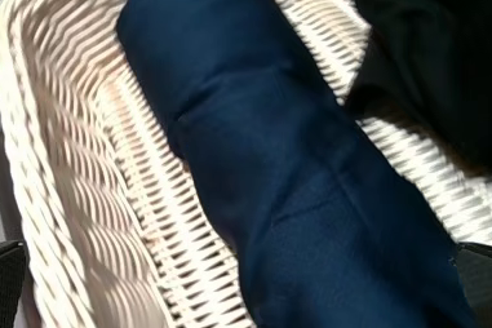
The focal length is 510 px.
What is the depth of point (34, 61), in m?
0.244
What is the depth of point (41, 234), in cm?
17.1
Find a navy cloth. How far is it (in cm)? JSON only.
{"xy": [350, 284], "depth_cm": 14.4}
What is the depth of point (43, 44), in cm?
25.0
